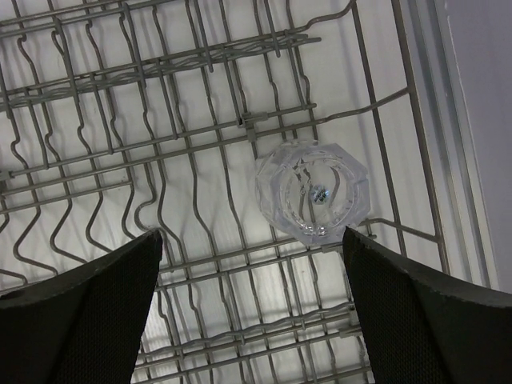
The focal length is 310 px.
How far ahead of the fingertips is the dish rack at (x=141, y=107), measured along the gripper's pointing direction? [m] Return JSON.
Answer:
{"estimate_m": 0.159}
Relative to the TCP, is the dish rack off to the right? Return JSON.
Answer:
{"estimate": false}
